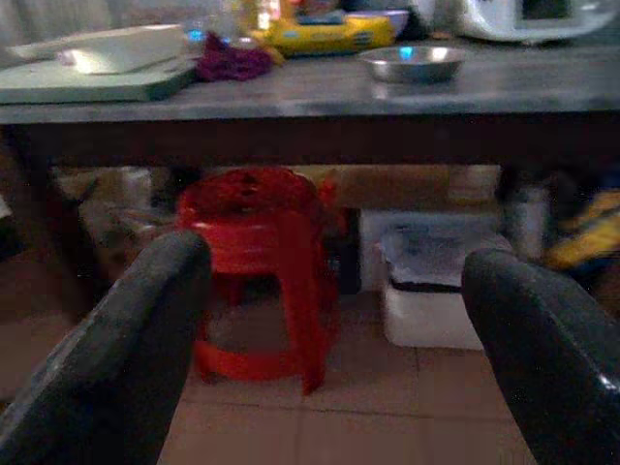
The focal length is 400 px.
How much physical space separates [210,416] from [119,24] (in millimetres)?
1038

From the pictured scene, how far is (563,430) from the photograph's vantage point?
6.4 centimetres

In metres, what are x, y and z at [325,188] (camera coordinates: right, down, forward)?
(0.032, -0.125, 1.099)

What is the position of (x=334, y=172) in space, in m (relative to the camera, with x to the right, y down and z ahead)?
(0.058, -0.164, 1.072)

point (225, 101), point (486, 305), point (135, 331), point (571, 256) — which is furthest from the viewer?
point (571, 256)

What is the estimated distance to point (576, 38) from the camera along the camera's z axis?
0.75 meters

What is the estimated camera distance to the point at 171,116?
0.50 metres

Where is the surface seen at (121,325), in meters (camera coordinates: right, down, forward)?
(-0.031, 0.015, 0.063)

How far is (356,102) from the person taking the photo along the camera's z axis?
0.47m

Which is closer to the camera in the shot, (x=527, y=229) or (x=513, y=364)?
(x=513, y=364)

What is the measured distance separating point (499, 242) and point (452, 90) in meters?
0.59

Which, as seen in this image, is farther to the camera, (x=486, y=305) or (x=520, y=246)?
(x=520, y=246)

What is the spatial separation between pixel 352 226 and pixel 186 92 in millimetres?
689

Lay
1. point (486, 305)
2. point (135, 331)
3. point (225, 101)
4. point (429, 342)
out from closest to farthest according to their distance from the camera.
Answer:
point (135, 331) → point (486, 305) → point (225, 101) → point (429, 342)

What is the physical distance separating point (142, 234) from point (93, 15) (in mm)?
607

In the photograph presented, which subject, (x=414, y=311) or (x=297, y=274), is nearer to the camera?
(x=297, y=274)

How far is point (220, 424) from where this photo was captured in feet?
2.92

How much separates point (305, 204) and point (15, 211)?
0.51 metres

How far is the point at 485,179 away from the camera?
1.04 metres

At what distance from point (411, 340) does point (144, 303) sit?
1029 millimetres

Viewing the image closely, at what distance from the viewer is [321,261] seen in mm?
1040

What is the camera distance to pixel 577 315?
2.60 inches

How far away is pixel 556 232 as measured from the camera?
3.098 ft
